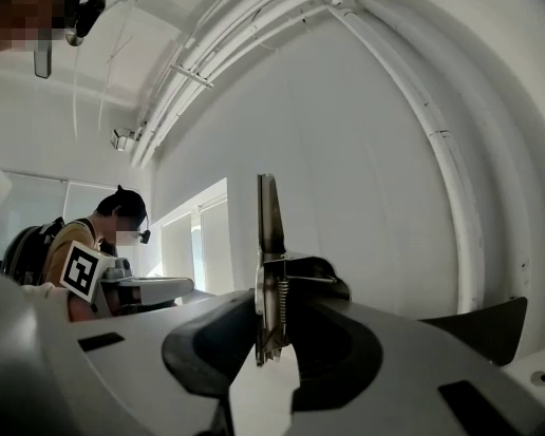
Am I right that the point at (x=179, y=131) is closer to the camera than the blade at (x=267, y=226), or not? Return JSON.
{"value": false}

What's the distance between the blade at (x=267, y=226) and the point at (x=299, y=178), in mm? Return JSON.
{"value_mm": 520}

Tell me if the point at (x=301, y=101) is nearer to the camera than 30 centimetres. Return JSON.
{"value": false}

